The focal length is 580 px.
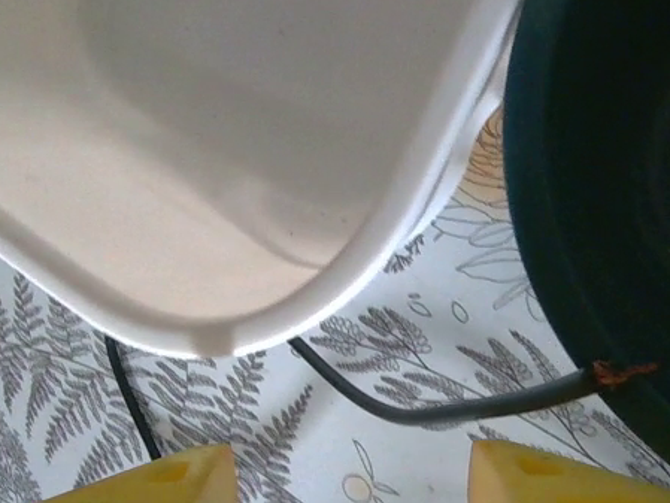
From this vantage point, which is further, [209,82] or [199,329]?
[209,82]

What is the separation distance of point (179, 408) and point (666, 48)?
6.35 inches

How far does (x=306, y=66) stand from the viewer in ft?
0.507

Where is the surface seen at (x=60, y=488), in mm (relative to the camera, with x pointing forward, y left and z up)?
(212, 100, -86)

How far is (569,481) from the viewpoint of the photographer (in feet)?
0.242

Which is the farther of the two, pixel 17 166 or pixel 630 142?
pixel 17 166

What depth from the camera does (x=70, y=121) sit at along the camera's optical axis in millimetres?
178

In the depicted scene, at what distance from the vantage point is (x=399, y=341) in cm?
15.1

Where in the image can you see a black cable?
(461, 409)

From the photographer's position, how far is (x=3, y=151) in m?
0.147

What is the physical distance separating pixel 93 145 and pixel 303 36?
0.073m

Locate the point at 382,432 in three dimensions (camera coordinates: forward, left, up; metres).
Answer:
(0.155, -0.013, -0.048)

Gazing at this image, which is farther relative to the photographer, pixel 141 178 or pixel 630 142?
pixel 141 178

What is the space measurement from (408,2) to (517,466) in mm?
110

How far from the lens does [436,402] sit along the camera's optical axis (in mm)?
148

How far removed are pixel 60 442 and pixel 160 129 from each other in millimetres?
120

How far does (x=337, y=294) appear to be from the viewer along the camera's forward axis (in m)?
0.086

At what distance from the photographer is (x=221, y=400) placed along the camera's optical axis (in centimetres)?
17.7
